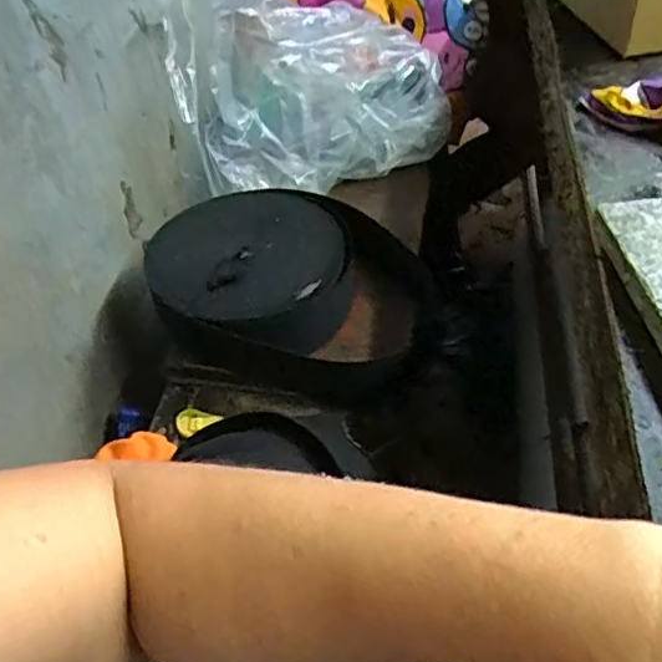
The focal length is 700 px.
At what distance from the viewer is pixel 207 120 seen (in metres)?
0.818

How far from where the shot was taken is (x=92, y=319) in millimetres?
750

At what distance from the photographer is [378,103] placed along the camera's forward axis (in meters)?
0.935

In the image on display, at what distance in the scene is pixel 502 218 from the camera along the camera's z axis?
162.0 cm

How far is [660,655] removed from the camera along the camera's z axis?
17.8cm

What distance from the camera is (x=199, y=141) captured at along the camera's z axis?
0.816 metres

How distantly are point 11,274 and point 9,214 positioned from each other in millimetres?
53

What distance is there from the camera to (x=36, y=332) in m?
0.672

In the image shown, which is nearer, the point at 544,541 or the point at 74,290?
the point at 544,541

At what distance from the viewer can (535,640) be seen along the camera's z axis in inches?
7.60

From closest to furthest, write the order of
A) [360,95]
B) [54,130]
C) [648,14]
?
[648,14]
[54,130]
[360,95]

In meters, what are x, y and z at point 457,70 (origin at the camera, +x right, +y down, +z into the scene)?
(0.180, -0.371, 1.002)

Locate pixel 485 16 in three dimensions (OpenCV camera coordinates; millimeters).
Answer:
(220, -446, 999)

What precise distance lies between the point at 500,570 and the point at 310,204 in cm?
64.9

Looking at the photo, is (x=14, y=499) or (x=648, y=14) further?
(x=648, y=14)

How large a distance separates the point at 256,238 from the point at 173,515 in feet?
1.745

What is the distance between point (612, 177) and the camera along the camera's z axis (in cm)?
51.5

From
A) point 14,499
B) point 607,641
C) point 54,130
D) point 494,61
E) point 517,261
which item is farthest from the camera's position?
point 517,261

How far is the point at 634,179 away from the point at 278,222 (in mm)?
408

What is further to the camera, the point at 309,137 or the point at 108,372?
the point at 309,137

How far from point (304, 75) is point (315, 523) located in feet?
2.577

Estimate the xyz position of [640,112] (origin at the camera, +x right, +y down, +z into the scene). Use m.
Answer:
(0.244, -0.172, 0.555)

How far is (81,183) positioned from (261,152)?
0.237 metres
